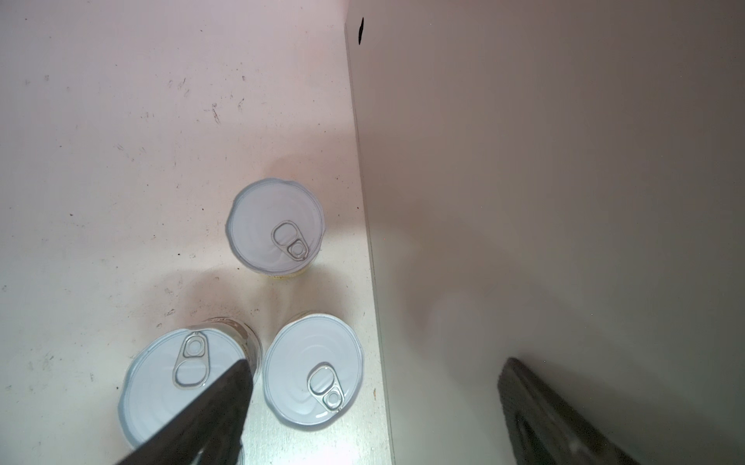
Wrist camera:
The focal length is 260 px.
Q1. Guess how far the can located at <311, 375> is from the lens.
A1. It's about 19.0 cm away.

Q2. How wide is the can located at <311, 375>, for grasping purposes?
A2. The can located at <311, 375>: about 7.3 cm.

